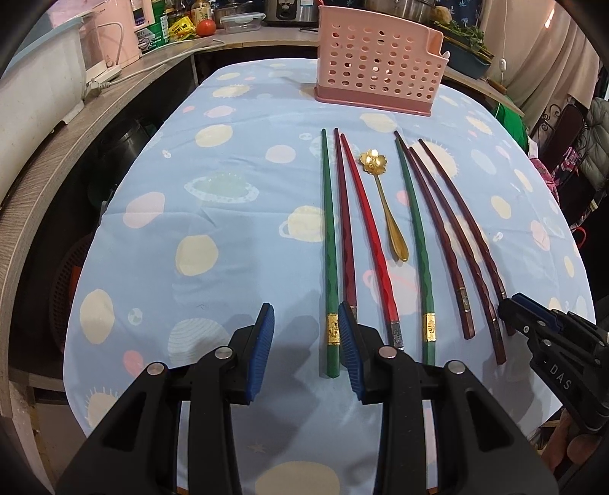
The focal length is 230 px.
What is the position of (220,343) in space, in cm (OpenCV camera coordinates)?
(-5.3, 6.1, 13.1)

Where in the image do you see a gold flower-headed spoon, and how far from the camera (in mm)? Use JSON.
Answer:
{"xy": [385, 198], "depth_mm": 194}

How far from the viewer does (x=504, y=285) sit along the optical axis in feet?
0.509

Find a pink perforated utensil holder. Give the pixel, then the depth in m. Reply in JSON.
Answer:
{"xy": [375, 64], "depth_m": 0.226}

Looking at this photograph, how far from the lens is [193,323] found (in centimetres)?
13.6

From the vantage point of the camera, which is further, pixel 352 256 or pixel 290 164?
pixel 290 164

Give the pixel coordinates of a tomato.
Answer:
(205,27)

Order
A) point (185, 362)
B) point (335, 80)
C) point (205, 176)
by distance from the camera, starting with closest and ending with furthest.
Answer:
point (185, 362), point (205, 176), point (335, 80)

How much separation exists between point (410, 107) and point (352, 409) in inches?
14.66

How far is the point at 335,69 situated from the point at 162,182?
252mm

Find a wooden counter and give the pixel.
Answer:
[50,160]

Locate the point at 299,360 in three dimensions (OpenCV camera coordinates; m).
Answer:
(-0.004, 0.068, 0.129)

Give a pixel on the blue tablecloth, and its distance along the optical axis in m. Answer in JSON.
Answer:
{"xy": [236, 198], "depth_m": 0.187}

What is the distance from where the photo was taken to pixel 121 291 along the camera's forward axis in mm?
141

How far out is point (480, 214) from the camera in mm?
194

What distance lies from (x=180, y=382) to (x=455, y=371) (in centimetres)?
9.5

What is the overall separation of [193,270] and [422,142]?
28.1 centimetres

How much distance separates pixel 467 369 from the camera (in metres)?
0.060

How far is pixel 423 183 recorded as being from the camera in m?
0.203

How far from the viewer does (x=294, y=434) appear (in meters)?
0.105

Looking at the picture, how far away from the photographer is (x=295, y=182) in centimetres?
19.9

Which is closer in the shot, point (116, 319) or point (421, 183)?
point (116, 319)
